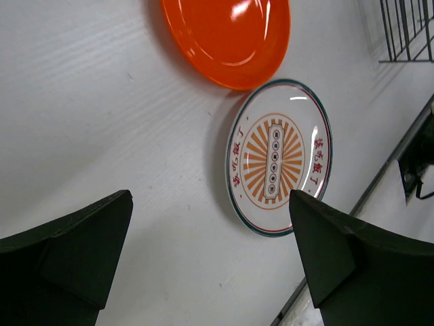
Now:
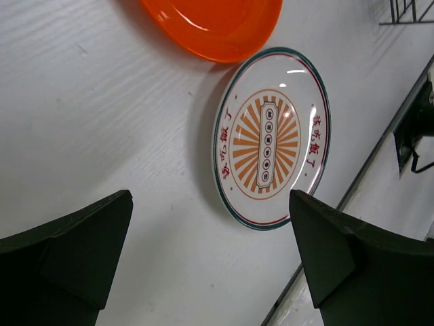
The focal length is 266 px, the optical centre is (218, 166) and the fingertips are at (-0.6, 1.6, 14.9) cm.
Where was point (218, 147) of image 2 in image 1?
[230, 159]
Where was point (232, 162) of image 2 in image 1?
[242, 173]
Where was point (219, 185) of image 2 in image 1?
[230, 192]
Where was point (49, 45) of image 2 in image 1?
[108, 73]
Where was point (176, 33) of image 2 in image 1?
[201, 66]
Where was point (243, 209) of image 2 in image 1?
[251, 216]
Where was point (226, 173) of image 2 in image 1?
[237, 182]
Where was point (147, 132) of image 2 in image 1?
[173, 143]
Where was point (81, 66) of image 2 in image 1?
[128, 89]
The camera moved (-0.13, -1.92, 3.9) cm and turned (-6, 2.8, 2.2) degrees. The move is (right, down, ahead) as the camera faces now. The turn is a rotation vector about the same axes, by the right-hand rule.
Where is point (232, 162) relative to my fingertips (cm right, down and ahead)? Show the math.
In image 1: (242, 173)
Lens distortion: small
Corrected for the turn = (242, 173) rotated by (6, -2.8, -2.2) degrees = (229, 144)
Parallax in y = 144 - 162 = -18 px
Pixels from centre = 144 - 166 = -22 px
Depth = (focal length * move down - pixels from centre * move ahead) / parallax = (266 * (-1.92) - (-22) * 3.9) / (-18) = (-510.72 - (-85.8)) / (-18) = -424.92 / (-18) = 23.6 cm
Right of the camera = (x - centre x) * depth / focal length = (232 - 218) * 23.6 / 266 = 1.2 cm
Down from the camera = (y - centre y) * depth / focal length = (162 - 166) * 23.6 / 266 = -0.4 cm
From the fingertips = (right, down, depth) - fingertips = (1.2, -0.4, 23.6) - (-0.6, 1.6, 14.9) = (1.8, -2.0, 8.7) cm
If I closed now, would that point be between the fingertips? no
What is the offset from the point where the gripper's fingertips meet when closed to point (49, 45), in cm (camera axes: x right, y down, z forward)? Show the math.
In image 1: (108, 73)
Lens distortion: small
Corrected for the turn = (108, 73) rotated by (6, -2.8, -2.2) degrees = (83, 43)
Parallax in x = 83 - 49 = 34 px
Pixels from centre = 83 - 218 = -135 px
Depth = (focal length * move right - pixels from centre * move ahead) / parallax = (266 * (-0.13) - (-135) * 3.9) / 34 = (-34.58 - (-526.5)) / 34 = 491.92 / 34 = 14.5 cm
Right of the camera ≈ -9.4 cm
Down from the camera ≈ -6.7 cm
From the fingertips = (right, down, depth) - fingertips = (-9.4, -6.7, 14.5) - (-0.6, 1.6, 14.9) = (-8.8, -8.3, -0.4) cm
If I closed now, would that point be between the fingertips? no
